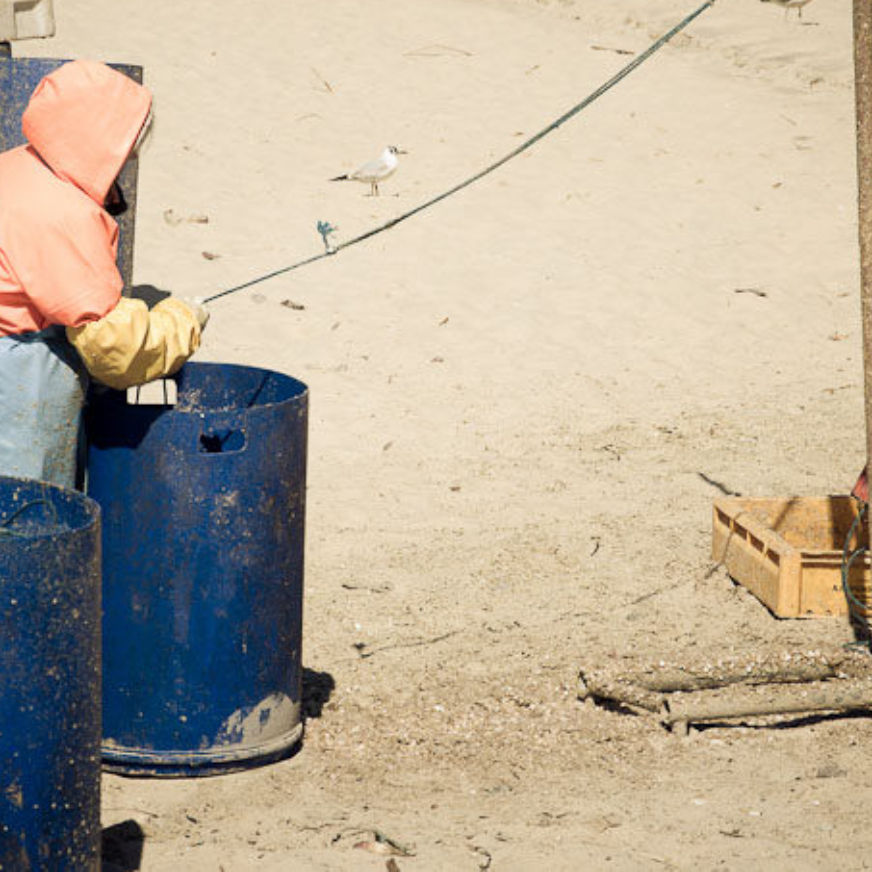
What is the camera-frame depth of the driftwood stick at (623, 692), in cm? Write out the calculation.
Edge pixels: (582, 686), (666, 703)
Real size across the view ≈ 29.1 cm
Apparent size = sqrt((666 - 582)^2 + (703 - 686)^2) = 86 px
Focal length ≈ 3060 px
Distance = focal length * real size / apparent size = 3060 * 29.1 / 86 = 1035.4 cm
